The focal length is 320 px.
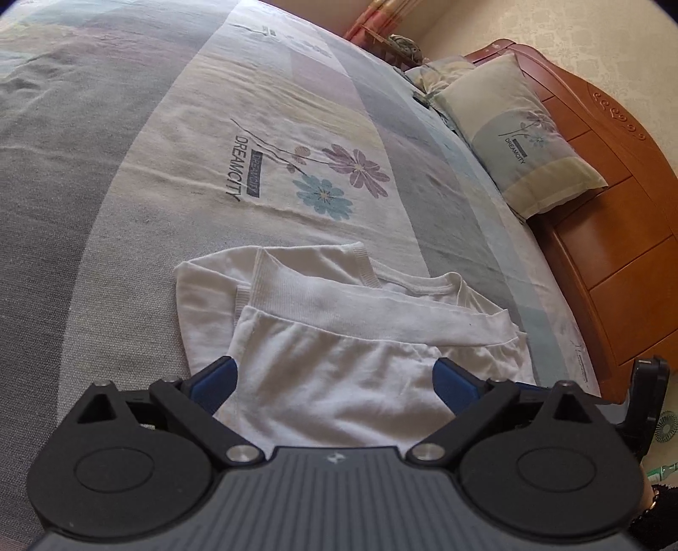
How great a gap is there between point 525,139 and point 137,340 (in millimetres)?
1084

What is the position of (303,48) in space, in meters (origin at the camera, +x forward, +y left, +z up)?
(0.630, 0.081, 0.601)

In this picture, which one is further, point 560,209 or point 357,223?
point 560,209

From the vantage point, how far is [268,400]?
0.17 meters

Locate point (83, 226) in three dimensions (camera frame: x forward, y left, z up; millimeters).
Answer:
(161, 171, 40)

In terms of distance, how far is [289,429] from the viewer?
0.563 ft

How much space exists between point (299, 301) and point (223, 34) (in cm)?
59.3

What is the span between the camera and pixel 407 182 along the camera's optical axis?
0.48 meters

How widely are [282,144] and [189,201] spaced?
0.17 m

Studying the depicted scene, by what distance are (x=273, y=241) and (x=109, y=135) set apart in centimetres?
18.7

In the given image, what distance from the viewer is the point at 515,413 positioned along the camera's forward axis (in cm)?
7.9

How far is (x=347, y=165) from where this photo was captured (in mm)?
404

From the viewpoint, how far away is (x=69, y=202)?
0.525 ft

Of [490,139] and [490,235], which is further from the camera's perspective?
[490,139]

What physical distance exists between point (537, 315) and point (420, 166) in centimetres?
37.5

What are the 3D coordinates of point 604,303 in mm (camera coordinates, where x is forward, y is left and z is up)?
(698, -819, -53)

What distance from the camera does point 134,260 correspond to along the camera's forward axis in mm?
176

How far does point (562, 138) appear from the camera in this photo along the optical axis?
758 mm

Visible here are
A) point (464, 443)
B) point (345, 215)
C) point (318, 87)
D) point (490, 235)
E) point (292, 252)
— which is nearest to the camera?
point (464, 443)

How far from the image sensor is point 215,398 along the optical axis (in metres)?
0.12

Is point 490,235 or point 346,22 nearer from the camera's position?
point 490,235

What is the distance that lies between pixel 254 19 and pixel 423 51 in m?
1.90

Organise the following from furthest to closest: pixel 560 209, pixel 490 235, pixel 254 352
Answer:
pixel 560 209
pixel 490 235
pixel 254 352
